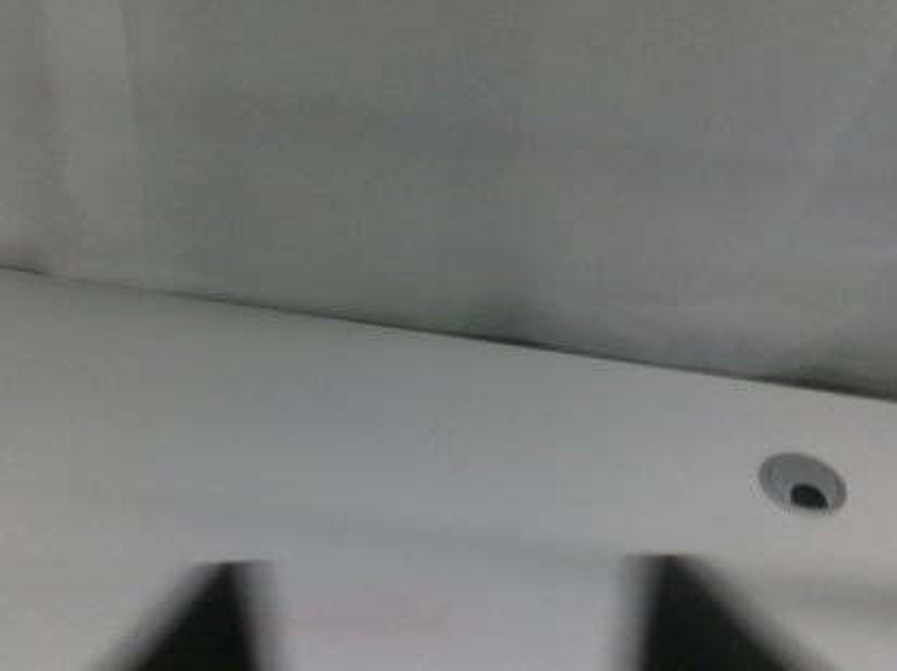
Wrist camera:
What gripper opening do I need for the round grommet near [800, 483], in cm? The real-world width of the round grommet near [800, 483] is close to 5.6 cm.
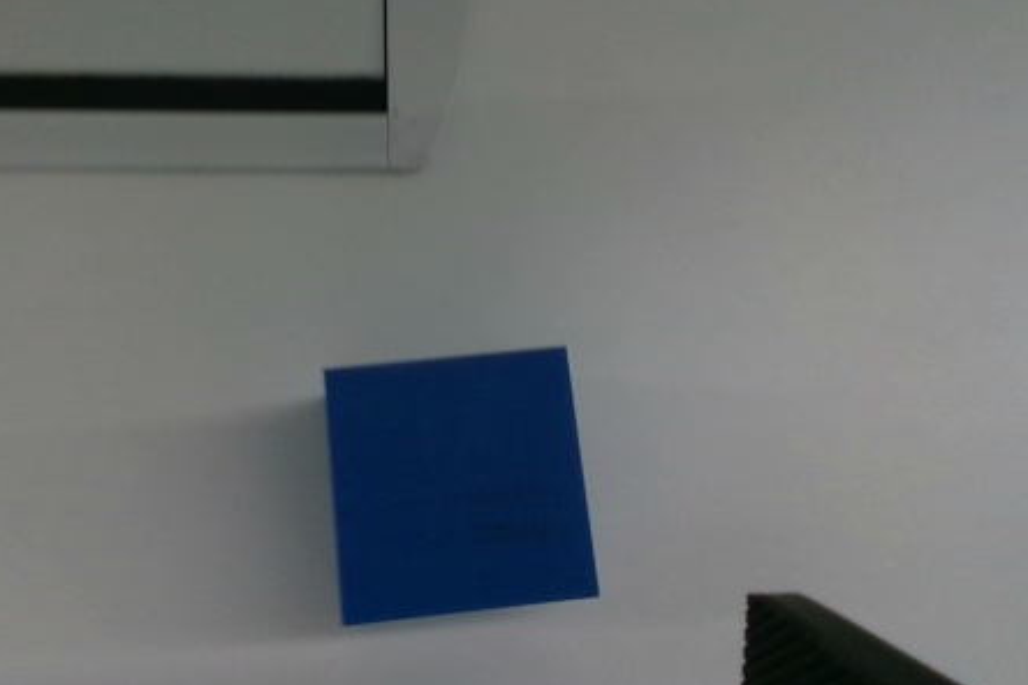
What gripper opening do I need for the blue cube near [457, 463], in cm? The real-world width of the blue cube near [457, 463] is close to 4.6 cm.
